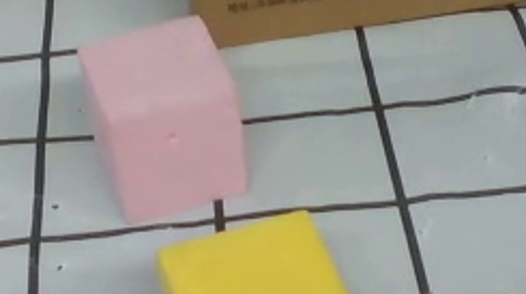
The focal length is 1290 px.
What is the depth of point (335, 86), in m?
0.380
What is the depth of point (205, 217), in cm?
34.3
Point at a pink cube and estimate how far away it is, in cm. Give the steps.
Location: (159, 116)
Edges: (139, 31), (198, 208)
Size in pixels = √((198 − 139)² + (208 − 31)²) = 187 px
Actual size ≈ 5.0 cm
Distance = focal length × actual size / size in pixels = 1290 × 5.0 / 187 = 34.5 cm
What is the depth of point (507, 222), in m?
0.334
